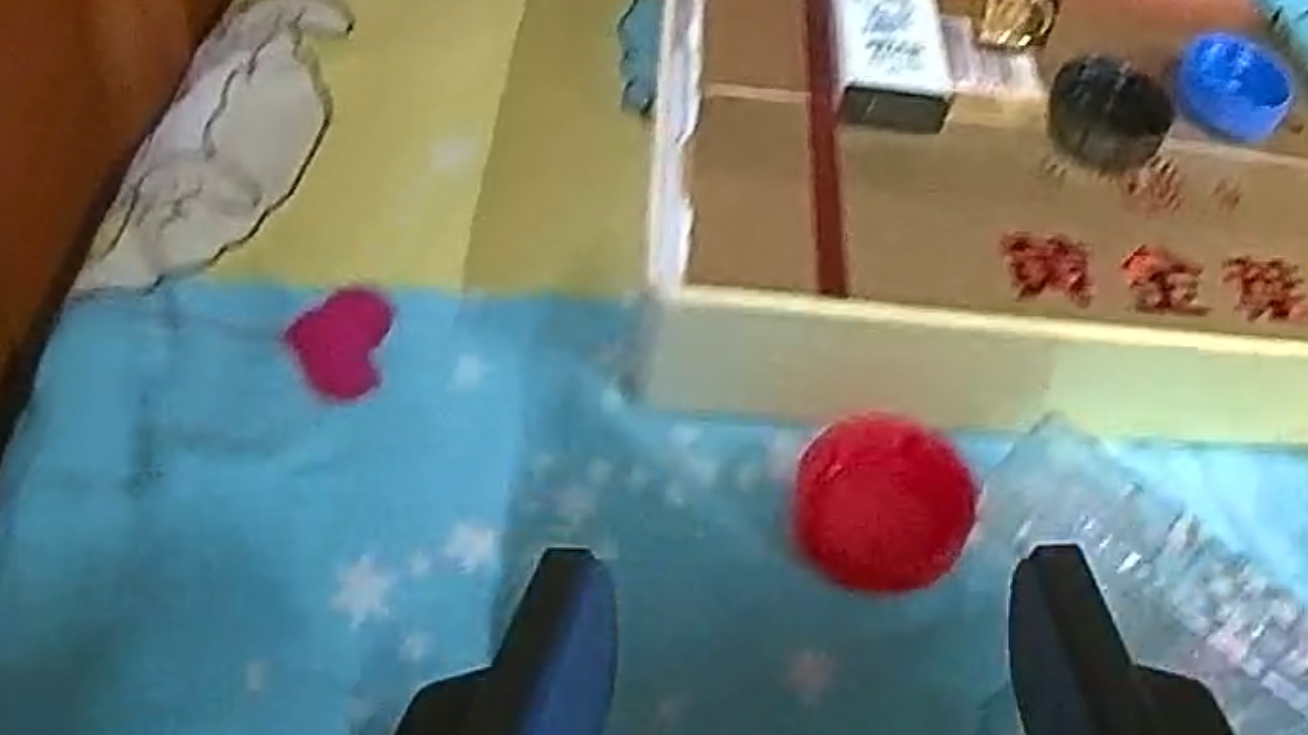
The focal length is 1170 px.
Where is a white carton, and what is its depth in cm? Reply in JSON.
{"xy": [890, 6], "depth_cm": 27.5}
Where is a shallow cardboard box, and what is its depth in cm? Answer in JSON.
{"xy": [1214, 370], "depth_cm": 20.0}
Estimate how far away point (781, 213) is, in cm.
24.2
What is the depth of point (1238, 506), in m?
0.213
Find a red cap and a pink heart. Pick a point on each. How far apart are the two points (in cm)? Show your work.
Red cap: at (880, 499), depth ≈ 18.9 cm
Pink heart: at (336, 340), depth ≈ 19.8 cm
Offset across the image ≈ 10.1 cm
Depth offset = 19.8 − 18.9 = 0.9 cm
Straight-line distance = √(offset across the image² + depth offset²) = √(10.1² + 0.9²) = 10.1 cm
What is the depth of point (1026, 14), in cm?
28.2
